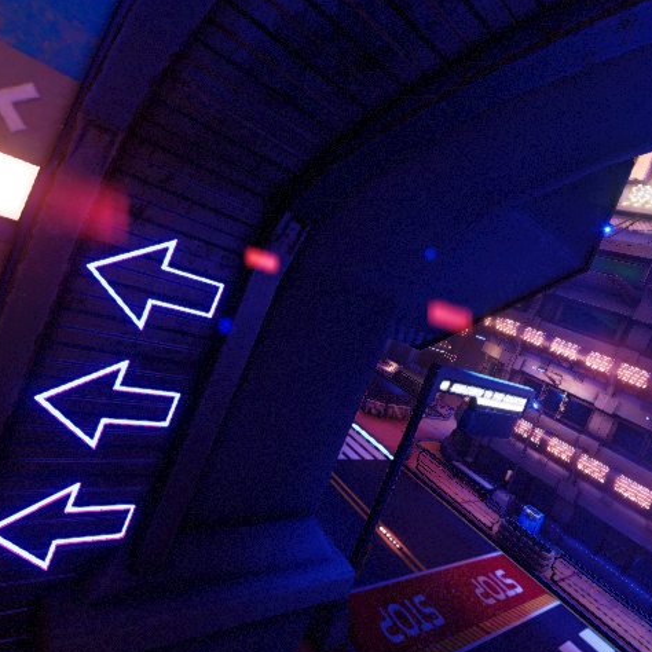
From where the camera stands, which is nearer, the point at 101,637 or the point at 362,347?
the point at 101,637

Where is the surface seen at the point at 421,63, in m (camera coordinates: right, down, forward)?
(0.80, -2.19, 3.44)

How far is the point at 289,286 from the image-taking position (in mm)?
5798

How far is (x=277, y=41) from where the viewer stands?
331cm

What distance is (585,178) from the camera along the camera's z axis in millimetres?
8570

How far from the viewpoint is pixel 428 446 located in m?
29.0

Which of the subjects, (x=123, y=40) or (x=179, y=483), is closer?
(x=123, y=40)

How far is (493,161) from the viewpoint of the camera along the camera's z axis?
5.08m

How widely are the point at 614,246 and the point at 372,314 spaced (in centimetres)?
2150

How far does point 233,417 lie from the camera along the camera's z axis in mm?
6033

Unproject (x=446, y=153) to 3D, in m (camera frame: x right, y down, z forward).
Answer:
(1.42, -2.04, 4.94)

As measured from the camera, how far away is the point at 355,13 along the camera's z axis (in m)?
3.04

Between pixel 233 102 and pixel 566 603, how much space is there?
70.0ft

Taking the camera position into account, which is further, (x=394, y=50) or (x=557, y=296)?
(x=557, y=296)

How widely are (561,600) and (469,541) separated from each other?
12.3 feet

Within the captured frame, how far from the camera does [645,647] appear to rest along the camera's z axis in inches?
634

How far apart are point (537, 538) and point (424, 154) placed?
66.8 feet

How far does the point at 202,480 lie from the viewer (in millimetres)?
6123

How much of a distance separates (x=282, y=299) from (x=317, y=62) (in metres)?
2.99

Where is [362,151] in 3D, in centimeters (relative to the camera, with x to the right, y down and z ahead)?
(36, -172, 416)

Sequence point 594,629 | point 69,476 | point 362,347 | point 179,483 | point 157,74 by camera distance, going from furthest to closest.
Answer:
point 594,629, point 362,347, point 179,483, point 69,476, point 157,74

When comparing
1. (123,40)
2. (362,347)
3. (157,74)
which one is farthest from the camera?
(362,347)

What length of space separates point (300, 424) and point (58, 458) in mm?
3086
